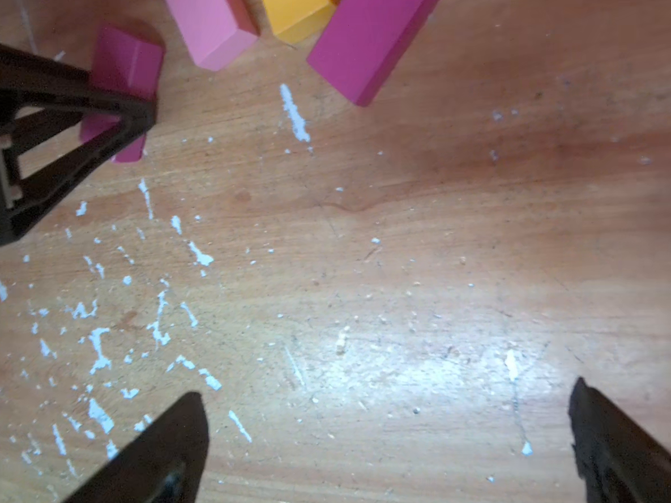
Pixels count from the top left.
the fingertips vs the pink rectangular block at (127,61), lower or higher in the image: Lower.
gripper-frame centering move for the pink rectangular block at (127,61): Left: 13.4 centimetres and up: 5.8 centimetres.
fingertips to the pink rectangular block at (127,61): 19.9 centimetres.
